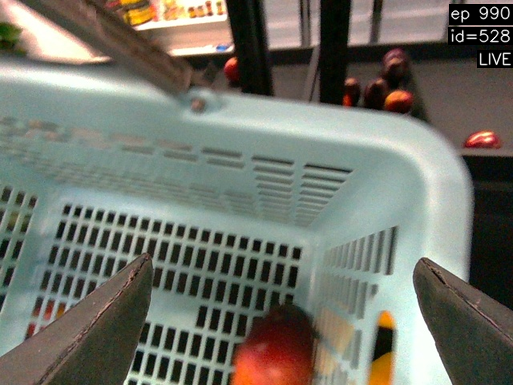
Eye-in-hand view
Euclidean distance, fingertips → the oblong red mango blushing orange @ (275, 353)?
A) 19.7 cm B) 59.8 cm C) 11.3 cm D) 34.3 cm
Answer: A) 19.7 cm
